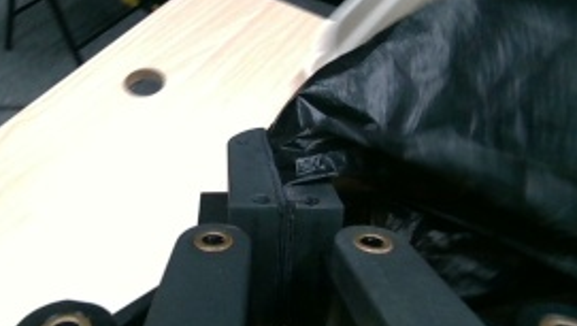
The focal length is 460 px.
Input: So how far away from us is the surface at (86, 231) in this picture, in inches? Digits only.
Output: 16.8
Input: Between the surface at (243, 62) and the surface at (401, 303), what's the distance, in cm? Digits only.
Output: 55.6
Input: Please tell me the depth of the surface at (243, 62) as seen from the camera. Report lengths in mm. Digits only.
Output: 594
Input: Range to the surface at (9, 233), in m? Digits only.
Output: 0.413
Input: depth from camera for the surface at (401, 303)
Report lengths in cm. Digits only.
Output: 6.3
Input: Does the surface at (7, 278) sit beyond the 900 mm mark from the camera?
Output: no
